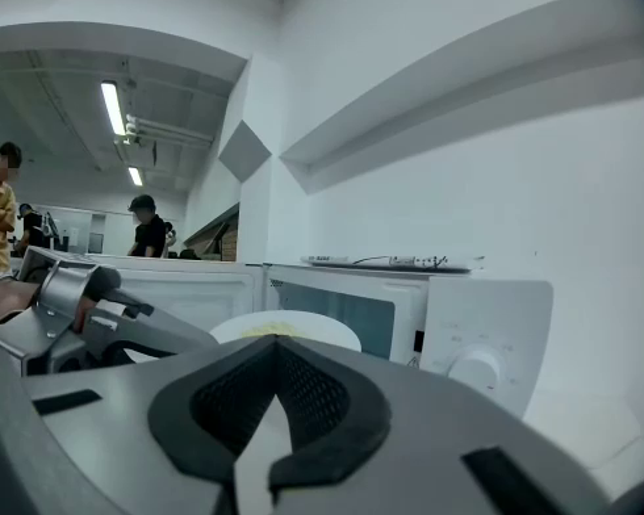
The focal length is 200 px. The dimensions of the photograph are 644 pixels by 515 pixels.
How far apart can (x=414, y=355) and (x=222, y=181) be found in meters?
1.935

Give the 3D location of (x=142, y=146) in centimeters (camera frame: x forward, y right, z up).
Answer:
(214.7, -288.0, 182.6)

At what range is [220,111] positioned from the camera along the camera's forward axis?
2110mm

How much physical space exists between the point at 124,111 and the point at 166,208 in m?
3.263

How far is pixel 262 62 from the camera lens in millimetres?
720

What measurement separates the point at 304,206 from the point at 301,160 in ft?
0.700

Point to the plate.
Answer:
[285, 327]

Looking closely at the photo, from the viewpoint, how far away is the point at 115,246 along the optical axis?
135.07 inches

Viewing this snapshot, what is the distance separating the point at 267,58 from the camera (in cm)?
73.8

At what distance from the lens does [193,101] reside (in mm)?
1834

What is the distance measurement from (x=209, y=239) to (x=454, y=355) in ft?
8.959

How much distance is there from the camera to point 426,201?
1.651ft

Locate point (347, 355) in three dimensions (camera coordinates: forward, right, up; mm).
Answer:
(95, 14, -48)

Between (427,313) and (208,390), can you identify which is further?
(427,313)

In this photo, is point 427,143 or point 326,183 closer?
point 427,143

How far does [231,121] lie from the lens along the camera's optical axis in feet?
2.632

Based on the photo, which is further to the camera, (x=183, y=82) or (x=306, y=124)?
(x=183, y=82)

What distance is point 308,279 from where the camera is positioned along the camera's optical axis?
322mm
